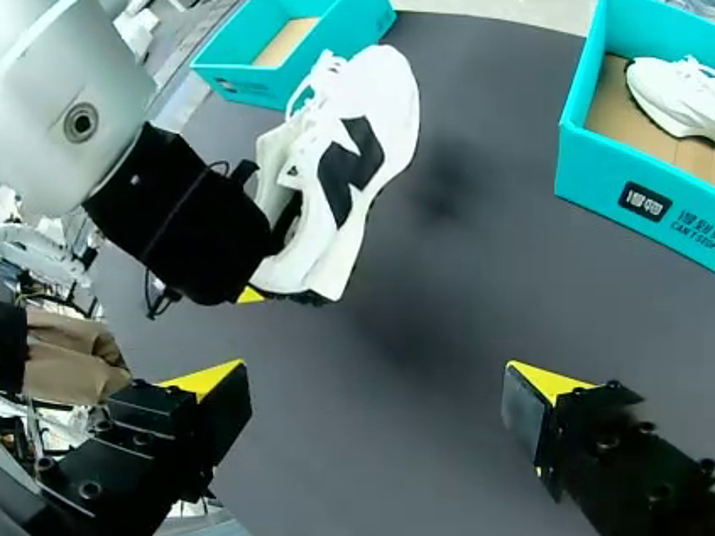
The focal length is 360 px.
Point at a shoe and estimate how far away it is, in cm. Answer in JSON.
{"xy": [338, 147], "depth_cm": 30.7}
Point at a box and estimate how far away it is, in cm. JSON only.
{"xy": [673, 193], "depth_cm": 25.3}
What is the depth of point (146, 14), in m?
1.64
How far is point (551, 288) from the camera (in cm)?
37.5
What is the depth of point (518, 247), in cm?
40.8
